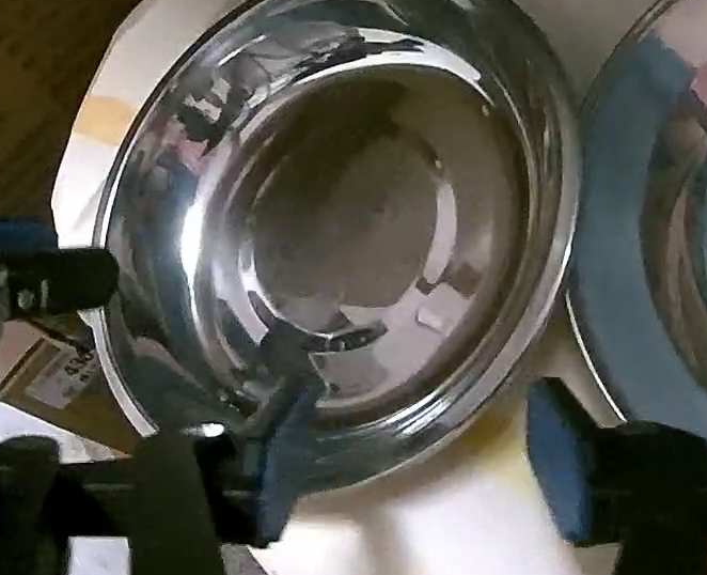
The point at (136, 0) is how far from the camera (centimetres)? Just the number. 32.3
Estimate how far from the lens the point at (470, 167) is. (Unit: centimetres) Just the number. 21.2
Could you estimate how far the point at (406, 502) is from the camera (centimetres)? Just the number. 20.5
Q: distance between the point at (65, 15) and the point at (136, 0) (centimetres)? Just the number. 3.2
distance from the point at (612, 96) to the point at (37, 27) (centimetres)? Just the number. 24.0
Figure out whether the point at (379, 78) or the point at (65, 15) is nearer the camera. point at (379, 78)
